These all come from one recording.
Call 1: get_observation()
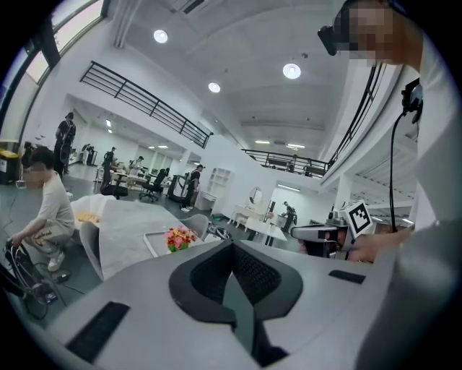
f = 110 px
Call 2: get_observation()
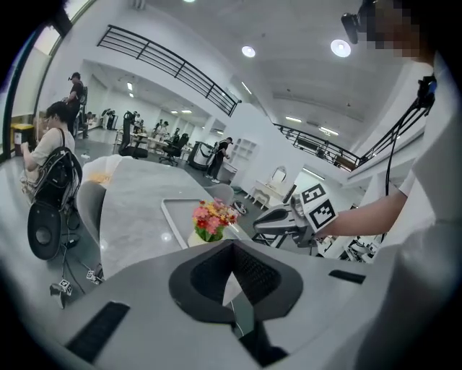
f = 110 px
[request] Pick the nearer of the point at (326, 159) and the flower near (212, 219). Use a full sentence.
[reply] In the comparison between the point at (326, 159) and the flower near (212, 219), the closer to the camera is the flower near (212, 219).
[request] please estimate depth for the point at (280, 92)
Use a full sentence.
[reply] The distance from the camera to the point at (280, 92) is 14.6 feet.
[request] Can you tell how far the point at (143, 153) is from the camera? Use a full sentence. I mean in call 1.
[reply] The camera is separated from the point at (143, 153) by 17.3 feet.
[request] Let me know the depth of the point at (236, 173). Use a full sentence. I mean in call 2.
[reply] The distance between the lens and the point at (236, 173) is 12.1 feet.
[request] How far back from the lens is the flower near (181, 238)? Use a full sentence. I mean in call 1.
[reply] The range from the camera to the flower near (181, 238) is 1.4 feet.
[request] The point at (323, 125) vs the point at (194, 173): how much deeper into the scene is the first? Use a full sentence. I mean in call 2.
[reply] Along the optical axis, the point at (323, 125) is offset behind the point at (194, 173) by 3.7 feet.
